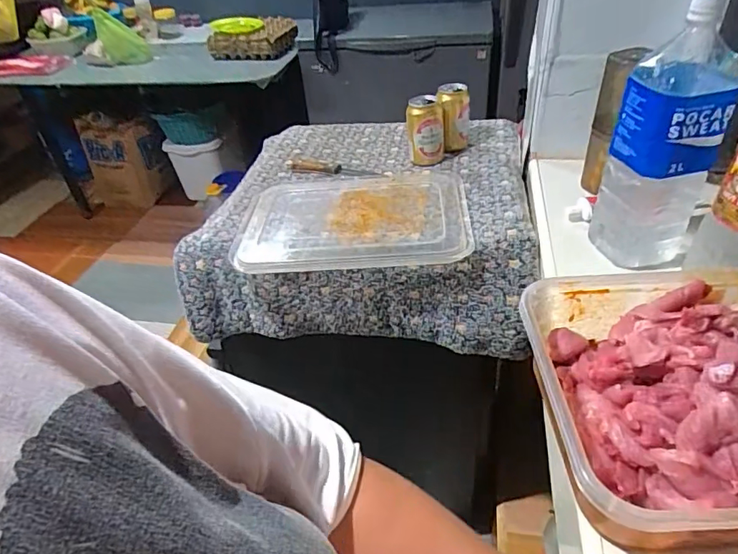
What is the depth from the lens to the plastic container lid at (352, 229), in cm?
80.2
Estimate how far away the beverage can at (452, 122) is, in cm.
94.4
